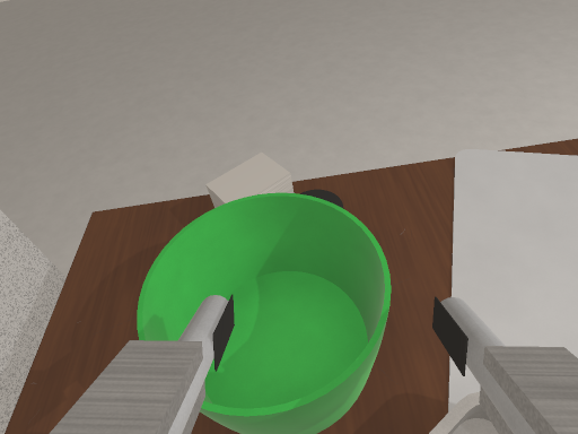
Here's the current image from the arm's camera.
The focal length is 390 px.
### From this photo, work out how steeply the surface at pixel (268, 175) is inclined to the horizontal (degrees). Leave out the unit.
0

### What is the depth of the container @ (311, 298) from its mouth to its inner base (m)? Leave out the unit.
0.071

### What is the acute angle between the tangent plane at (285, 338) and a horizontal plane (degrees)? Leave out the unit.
0

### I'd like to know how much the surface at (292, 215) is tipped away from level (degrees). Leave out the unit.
86

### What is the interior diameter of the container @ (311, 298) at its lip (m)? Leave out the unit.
0.124

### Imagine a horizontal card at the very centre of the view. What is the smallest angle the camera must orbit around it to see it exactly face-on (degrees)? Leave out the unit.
44

